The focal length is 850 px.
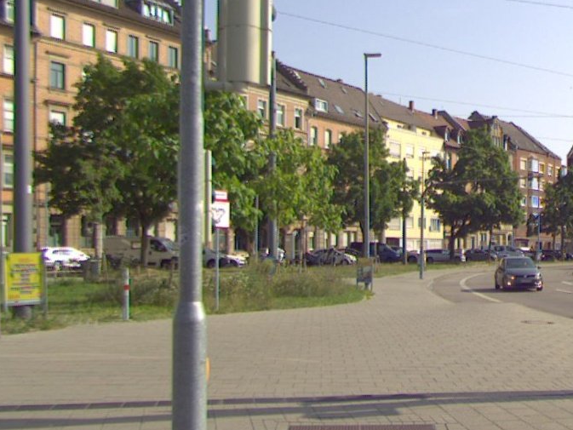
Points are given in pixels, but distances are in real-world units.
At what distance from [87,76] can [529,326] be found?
41.6m

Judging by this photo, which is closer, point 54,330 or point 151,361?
point 151,361

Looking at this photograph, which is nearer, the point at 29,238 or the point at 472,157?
the point at 29,238

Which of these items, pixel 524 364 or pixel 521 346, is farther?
pixel 521 346

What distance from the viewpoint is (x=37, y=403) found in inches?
333

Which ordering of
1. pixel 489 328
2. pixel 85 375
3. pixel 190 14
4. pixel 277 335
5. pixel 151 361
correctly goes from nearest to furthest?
1. pixel 190 14
2. pixel 85 375
3. pixel 151 361
4. pixel 277 335
5. pixel 489 328

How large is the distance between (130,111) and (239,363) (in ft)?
39.6

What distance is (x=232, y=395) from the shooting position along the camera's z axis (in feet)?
28.9

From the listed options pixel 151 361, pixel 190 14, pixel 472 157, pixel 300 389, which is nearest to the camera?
pixel 190 14

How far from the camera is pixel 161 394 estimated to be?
29.1ft

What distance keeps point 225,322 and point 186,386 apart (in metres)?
7.27

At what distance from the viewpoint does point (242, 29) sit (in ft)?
14.2

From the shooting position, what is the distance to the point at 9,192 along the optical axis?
205 feet

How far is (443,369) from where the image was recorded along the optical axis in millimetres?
10239

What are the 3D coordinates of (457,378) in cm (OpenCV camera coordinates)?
(196, 182, 956)

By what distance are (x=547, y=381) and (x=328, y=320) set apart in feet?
25.3

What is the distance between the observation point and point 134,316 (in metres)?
17.3

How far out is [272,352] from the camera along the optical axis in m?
11.9

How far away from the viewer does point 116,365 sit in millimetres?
10936

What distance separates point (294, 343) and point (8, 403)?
514cm

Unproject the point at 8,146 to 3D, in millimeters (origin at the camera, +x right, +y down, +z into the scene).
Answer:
(-17724, -4303, 62401)

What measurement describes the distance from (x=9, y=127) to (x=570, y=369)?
57237 mm

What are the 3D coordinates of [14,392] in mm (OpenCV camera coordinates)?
(-2580, 1696, 9136)
